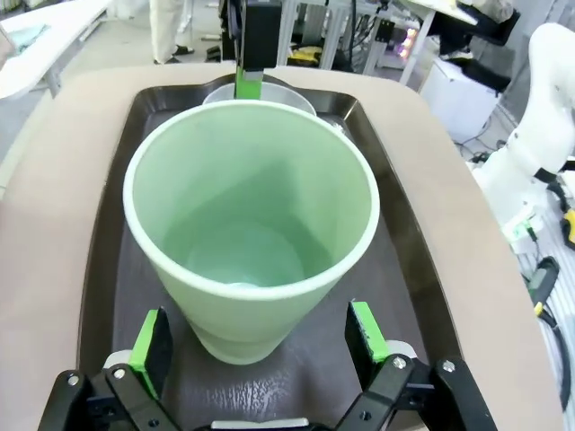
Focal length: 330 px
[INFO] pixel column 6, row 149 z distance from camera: 1383 millimeters
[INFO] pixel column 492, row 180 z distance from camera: 512 millimeters
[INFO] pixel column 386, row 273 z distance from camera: 285 millimeters
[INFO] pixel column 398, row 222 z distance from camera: 307 millimeters
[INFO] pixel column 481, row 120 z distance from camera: 1862 millimeters
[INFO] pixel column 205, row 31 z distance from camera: 2373 millimeters
